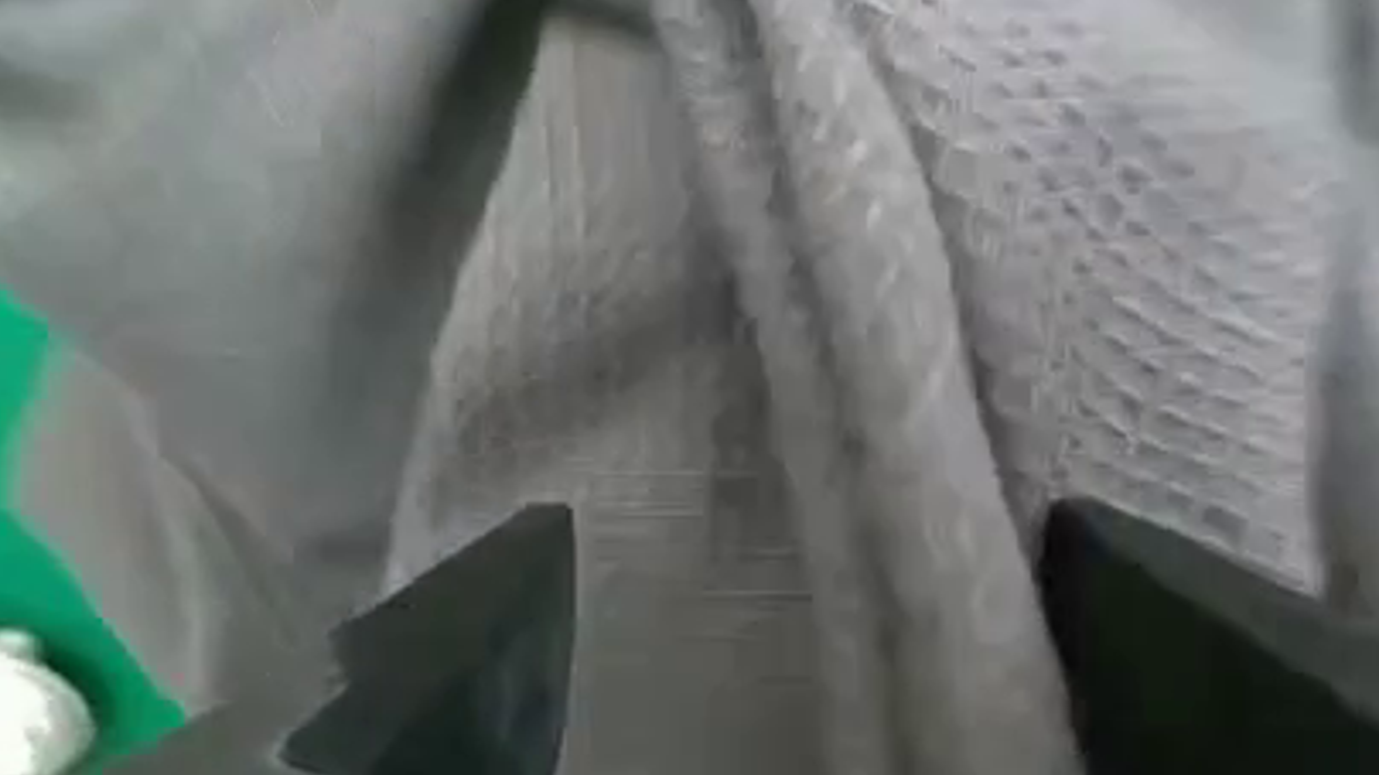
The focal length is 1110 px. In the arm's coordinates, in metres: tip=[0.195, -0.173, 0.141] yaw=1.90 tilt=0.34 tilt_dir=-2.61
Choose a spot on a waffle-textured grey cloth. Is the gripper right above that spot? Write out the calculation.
Waffle-textured grey cloth: pixel (943, 271)
Spot straight below the gripper: (823, 552)
Error right in the picture ≈ 0.009 m
Error up in the picture ≈ 0.026 m
Picture right, in the arm's axes = (cos(yaw), sin(yaw)) = (cos(1.90), sin(1.90)) = (-0.323, 0.946)
Picture up, in the arm's axes = (-sin(yaw), cos(yaw)) = (-0.946, -0.323)
Move = error right · picture right + error up · picture up = 0.009 · (-0.323, 0.946) + 0.026 · (-0.946, -0.323) = (-0.028, 0.000) m
Goal = tip + move = (0.195, -0.173) + (-0.028, 0.000) = (0.167, -0.173) m
Distance to move = √((-0.028)² + 0.000²) = 0.028 m
Lined up (within 0.02 m)? 0.028 ≥ 0.02, so no
